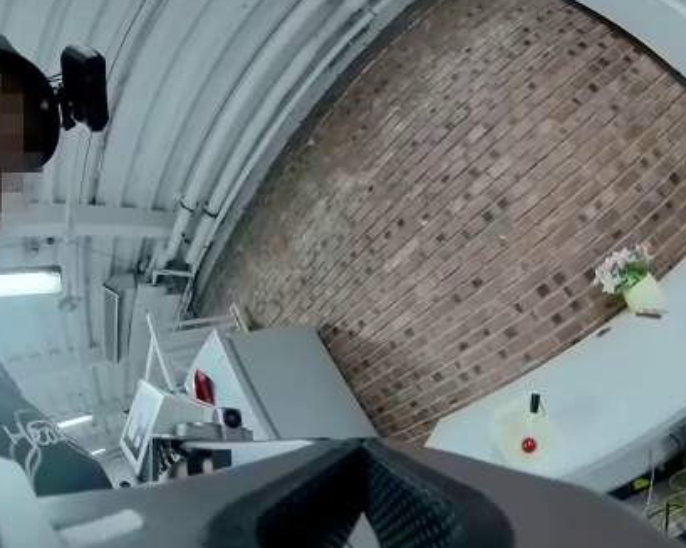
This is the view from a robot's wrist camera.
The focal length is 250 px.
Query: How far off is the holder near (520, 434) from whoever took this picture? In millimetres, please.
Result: I'd say 346 millimetres.
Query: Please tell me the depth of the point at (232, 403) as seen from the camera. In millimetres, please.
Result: It's 824 millimetres away.
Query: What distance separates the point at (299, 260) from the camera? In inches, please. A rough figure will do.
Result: That's 57 inches.
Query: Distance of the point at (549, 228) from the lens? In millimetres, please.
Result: 756 millimetres, roughly.
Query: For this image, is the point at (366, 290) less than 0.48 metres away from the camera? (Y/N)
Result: N.
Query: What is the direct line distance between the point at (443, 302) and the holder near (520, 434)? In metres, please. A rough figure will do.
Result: Best guess: 0.67 metres.
